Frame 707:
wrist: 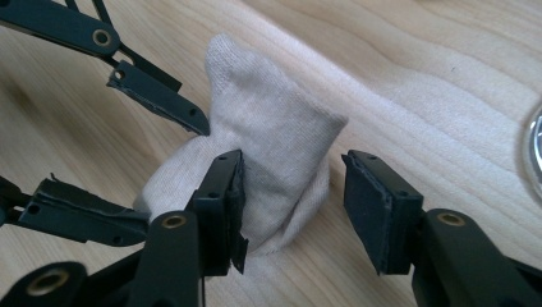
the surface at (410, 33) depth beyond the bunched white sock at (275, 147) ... 42mm
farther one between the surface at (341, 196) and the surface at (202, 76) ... the surface at (202, 76)
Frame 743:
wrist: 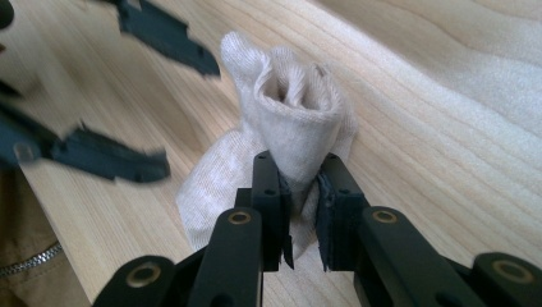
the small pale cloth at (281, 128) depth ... 75mm
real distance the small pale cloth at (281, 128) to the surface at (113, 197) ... 140mm
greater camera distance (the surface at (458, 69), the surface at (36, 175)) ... the surface at (36, 175)
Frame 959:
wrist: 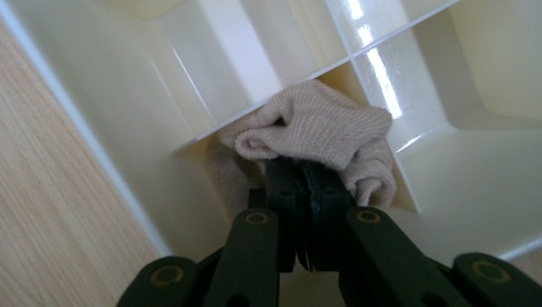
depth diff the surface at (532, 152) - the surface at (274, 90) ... -36mm
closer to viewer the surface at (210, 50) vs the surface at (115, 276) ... the surface at (210, 50)
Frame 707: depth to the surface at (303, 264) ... 117mm
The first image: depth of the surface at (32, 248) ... 149mm
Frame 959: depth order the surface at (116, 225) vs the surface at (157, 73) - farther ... the surface at (116, 225)
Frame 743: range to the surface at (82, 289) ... 174mm
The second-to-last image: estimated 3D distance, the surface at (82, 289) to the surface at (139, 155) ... 124mm
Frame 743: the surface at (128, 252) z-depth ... 160mm
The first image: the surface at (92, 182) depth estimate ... 146mm
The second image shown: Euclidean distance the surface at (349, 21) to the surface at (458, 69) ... 47mm
